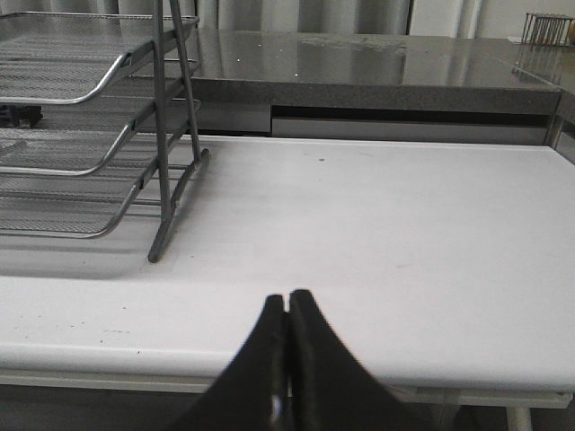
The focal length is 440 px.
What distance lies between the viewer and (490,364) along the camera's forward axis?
0.33 m

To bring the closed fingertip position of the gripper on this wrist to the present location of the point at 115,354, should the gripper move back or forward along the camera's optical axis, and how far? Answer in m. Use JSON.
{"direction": "forward", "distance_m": 0.215}

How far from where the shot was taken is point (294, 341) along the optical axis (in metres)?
0.09

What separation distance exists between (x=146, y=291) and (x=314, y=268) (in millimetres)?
153

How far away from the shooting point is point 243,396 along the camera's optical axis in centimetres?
7.0

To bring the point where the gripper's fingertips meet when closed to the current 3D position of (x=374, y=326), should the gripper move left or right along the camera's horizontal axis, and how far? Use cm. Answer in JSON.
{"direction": "right", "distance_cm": 6.7}

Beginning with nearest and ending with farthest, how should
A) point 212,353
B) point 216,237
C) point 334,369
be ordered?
point 334,369 → point 212,353 → point 216,237

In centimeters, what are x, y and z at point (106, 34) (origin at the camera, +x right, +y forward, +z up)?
(-25.6, 61.6, 23.8)

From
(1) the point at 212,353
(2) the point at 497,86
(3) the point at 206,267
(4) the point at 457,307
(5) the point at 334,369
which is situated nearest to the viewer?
(5) the point at 334,369

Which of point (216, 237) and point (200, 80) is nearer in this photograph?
point (216, 237)

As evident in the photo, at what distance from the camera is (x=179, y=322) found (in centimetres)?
35.7

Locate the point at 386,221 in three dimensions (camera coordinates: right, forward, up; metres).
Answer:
(0.110, 0.502, -0.017)

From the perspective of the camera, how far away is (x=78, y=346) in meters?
0.34

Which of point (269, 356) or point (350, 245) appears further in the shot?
point (350, 245)

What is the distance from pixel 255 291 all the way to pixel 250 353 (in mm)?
314

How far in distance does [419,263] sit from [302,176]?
0.23 meters

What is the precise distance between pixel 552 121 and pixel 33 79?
705mm

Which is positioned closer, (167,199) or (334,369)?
(334,369)

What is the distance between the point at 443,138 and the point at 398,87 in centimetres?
11.7

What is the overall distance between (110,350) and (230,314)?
94 millimetres

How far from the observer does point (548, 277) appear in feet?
1.36

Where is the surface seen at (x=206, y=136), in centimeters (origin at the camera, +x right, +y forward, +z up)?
(-14.1, 73.3, 11.5)

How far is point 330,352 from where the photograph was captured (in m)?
0.08

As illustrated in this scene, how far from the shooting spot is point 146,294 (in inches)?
15.18

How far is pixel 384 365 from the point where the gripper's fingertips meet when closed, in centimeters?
23.6

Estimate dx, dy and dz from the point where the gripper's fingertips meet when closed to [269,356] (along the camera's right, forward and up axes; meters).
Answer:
(-0.005, -0.034, 0.004)

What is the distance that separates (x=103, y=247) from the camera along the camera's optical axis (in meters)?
0.45
